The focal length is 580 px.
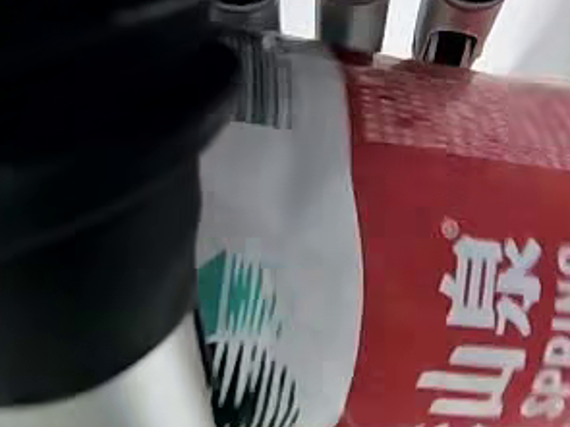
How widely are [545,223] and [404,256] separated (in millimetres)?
26

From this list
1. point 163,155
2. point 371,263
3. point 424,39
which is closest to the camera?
point 163,155

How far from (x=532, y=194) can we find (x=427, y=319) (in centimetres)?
2.8

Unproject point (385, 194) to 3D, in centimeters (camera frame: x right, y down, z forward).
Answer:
(1.6, -0.3, 9.1)

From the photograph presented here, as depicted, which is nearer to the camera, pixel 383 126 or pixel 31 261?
pixel 31 261

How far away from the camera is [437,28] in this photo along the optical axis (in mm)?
123

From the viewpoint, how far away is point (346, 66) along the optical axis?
0.105 m

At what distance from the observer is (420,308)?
0.289 ft

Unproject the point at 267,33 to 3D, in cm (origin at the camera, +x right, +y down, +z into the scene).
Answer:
(-0.3, -3.4, 10.6)

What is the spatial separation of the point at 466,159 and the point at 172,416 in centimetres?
5.9

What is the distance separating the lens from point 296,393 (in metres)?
0.089

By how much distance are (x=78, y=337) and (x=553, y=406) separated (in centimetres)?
7.5

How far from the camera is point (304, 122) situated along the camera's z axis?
3.64 inches

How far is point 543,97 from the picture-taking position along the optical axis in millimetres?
113

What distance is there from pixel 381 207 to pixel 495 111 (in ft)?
0.113

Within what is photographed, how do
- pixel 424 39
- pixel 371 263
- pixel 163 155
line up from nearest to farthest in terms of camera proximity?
pixel 163 155 < pixel 371 263 < pixel 424 39

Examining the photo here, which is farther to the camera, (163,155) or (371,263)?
(371,263)

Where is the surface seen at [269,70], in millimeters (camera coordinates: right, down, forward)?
(-3, -24, 97)

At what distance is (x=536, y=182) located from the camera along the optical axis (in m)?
0.096

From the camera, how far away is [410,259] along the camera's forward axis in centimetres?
8.8

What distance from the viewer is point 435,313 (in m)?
0.089

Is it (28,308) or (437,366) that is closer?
(28,308)
